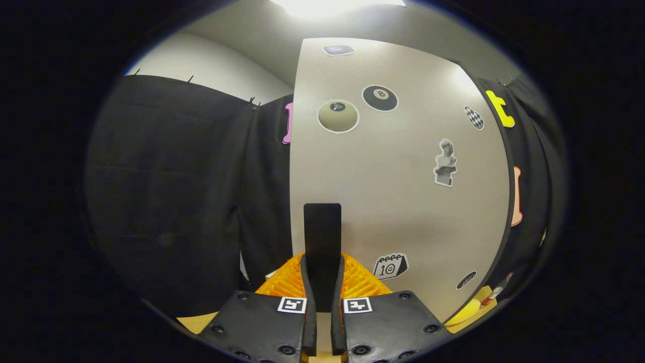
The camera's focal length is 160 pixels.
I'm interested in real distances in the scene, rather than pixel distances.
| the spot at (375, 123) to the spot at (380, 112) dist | 1.7 cm |
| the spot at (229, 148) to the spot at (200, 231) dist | 57.9 cm |
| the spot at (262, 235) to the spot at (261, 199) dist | 23.5 cm |
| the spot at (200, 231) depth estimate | 65.6 cm |
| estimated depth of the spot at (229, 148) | 86.2 cm |
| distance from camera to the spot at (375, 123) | 14.6 cm |
